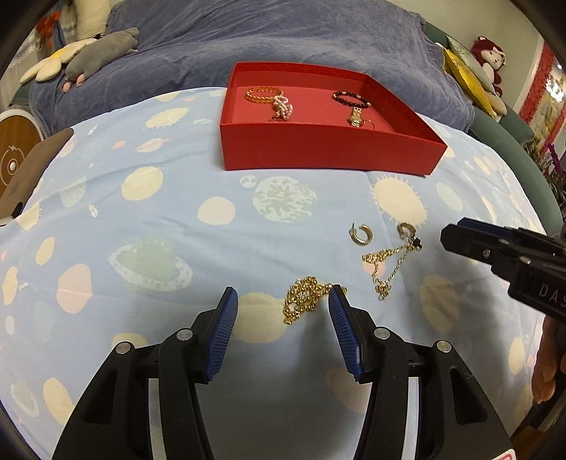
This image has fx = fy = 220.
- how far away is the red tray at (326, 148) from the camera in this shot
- I'd estimate 18.2 cm.
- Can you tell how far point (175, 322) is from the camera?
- Looks like 11.6 cm.
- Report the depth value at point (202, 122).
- Roughly 23.3 cm from the viewpoint.
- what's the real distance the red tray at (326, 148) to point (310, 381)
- It comes to 18.1 cm.
